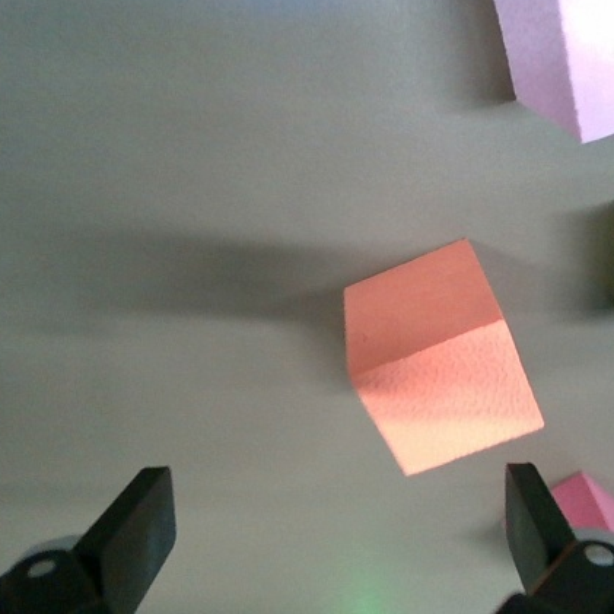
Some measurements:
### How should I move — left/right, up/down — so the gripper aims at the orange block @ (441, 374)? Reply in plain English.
Pointing the fingers straight at the orange block @ (441, 374) calls for a shift of 0.034 m right and 0.015 m up.

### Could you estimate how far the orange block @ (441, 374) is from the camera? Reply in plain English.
The distance between the lens and the orange block @ (441, 374) is 0.208 m.

